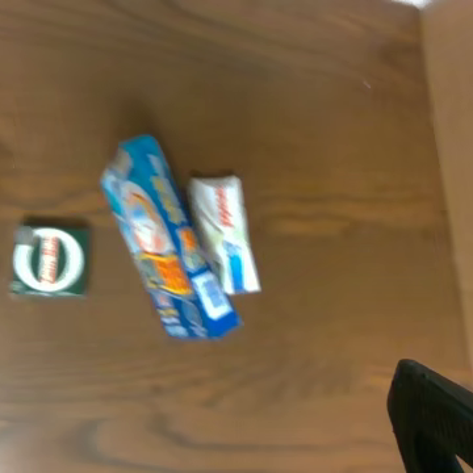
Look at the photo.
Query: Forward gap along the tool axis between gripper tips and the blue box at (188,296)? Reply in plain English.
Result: Ignoring sideways offset, the blue box at (188,296) is ahead of the fingertips along the gripper's pointing direction by 0.223 meters.
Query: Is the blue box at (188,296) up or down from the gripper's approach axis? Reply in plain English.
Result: In the gripper's own frame, the vertical direction toward the blue box at (188,296) is down.
